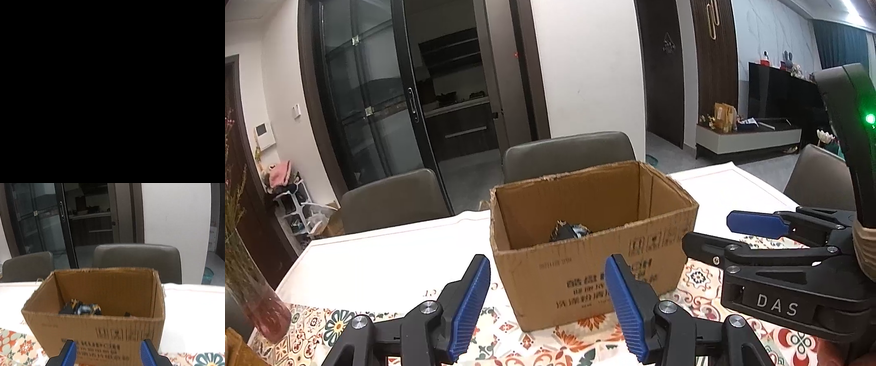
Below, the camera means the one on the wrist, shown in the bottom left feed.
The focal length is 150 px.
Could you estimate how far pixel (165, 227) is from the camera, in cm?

119.4

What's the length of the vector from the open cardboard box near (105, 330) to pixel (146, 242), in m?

1.186

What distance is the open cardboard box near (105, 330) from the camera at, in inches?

7.8

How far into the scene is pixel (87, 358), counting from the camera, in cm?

25.1

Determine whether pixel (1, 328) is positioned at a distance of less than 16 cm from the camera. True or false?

False.

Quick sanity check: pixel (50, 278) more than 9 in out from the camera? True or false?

True.

